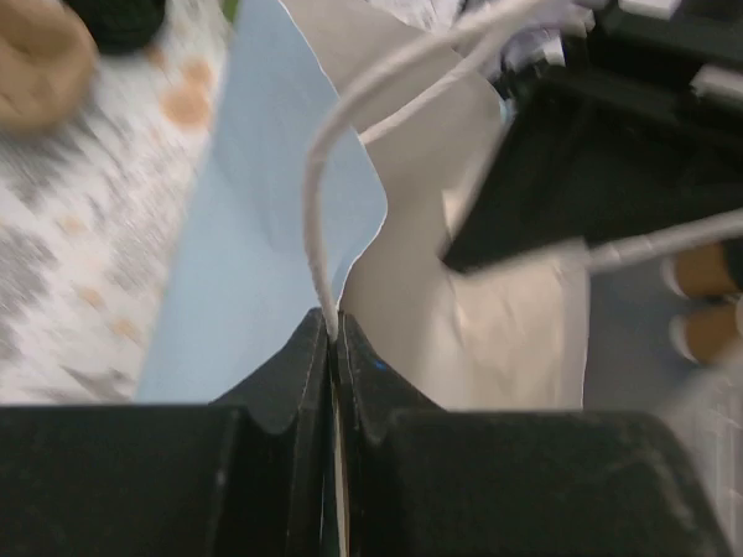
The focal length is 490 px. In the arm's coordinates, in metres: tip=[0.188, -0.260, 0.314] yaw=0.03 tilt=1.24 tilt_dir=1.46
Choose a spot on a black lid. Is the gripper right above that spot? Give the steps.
Black lid: pixel (119, 0)
Spot straight below the gripper: (201, 393)
Error right in the picture ~ -0.113 m
Error up in the picture ~ 0.339 m
Picture right, in the arm's axes = (cos(yaw), sin(yaw)) = (cos(0.03), sin(0.03)) = (1.000, 0.030)
Picture up, in the arm's axes = (-sin(yaw), cos(yaw)) = (-0.030, 1.000)
Move = error right * picture right + error up * picture up = -0.113 * (1.000, 0.030) + 0.339 * (-0.030, 1.000) = (-0.123, 0.336) m
Goal = tip + move = (0.188, -0.260) + (-0.123, 0.336) = (0.065, 0.076) m
Distance to move = sqrt((-0.123)**2 + 0.336**2) = 0.358 m
Lined up (within 0.02 m)? 0.358 >= 0.02, so no
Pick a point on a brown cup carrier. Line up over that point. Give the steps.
Brown cup carrier: pixel (22, 52)
Spot straight below the gripper: (201, 393)
Error right in the picture ~ -0.174 m
Error up in the picture ~ 0.258 m
Picture right, in the arm's axes = (cos(yaw), sin(yaw)) = (cos(0.03), sin(0.03)) = (1.000, 0.030)
Picture up, in the arm's axes = (-sin(yaw), cos(yaw)) = (-0.030, 1.000)
Move = error right * picture right + error up * picture up = -0.174 * (1.000, 0.030) + 0.258 * (-0.030, 1.000) = (-0.182, 0.253) m
Goal = tip + move = (0.188, -0.260) + (-0.182, 0.253) = (0.006, -0.007) m
Distance to move = sqrt((-0.182)**2 + 0.253**2) = 0.312 m
Lined up to begin with (within 0.02 m)? 0.312 >= 0.02, so no
